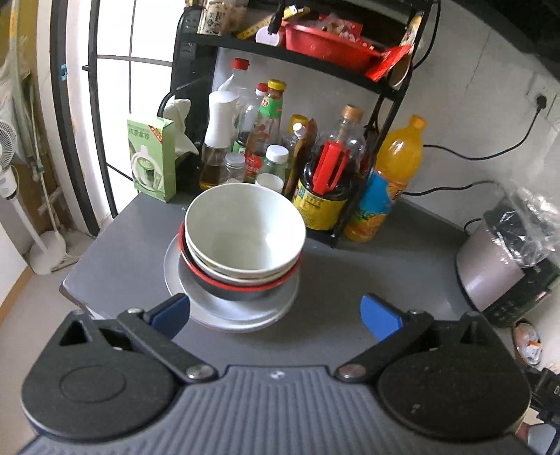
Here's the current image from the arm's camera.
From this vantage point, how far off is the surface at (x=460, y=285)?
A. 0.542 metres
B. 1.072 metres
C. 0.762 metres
A
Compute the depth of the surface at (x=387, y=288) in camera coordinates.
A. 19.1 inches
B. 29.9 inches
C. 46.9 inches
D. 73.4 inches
A
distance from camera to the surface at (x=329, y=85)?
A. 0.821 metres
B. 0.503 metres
B
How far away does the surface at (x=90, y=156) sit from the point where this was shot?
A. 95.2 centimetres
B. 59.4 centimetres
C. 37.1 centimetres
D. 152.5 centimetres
A
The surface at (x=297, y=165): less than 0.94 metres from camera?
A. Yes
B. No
A
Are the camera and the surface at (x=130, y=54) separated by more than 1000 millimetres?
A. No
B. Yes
A
